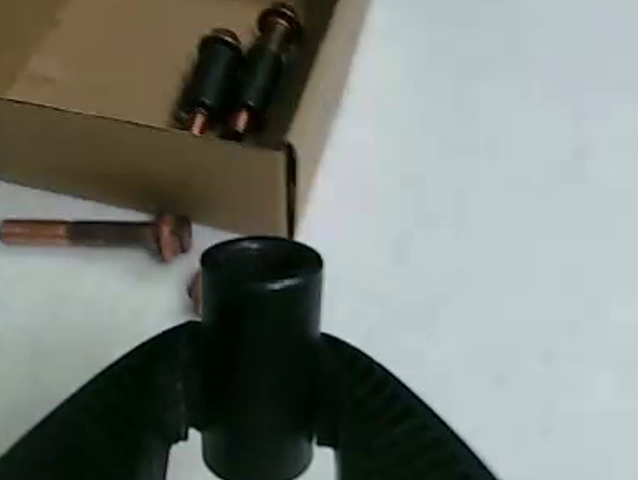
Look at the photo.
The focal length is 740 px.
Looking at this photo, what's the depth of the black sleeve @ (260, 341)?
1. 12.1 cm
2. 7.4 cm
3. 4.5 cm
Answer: 1
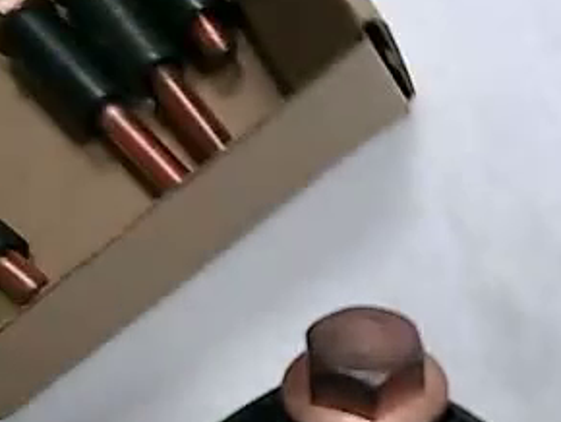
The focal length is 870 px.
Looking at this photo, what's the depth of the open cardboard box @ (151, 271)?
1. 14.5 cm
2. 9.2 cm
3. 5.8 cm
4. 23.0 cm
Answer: 4
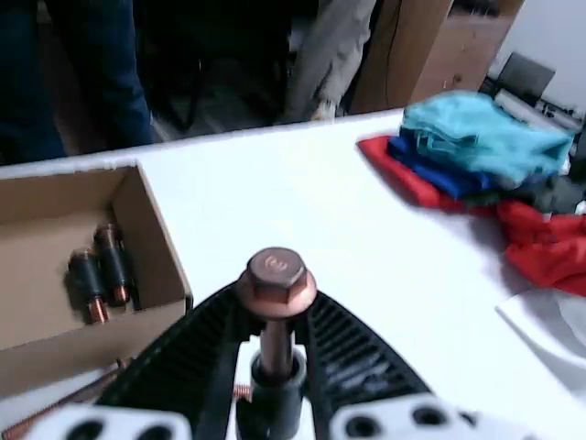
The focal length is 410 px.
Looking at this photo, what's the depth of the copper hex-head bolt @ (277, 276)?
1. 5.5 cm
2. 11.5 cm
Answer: 2
